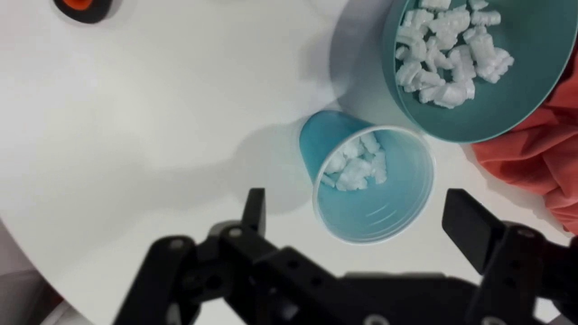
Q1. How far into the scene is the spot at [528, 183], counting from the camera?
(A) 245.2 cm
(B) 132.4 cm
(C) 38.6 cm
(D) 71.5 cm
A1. (C)

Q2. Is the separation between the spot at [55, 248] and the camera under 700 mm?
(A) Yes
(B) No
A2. (A)

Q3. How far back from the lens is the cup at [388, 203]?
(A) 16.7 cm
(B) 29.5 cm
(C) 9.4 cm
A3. (B)

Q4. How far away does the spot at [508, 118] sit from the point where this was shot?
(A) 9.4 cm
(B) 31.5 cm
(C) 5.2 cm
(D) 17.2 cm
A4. (B)

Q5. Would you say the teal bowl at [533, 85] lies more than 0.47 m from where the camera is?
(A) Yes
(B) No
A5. (B)

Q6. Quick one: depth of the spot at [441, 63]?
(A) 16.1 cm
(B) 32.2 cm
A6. (B)

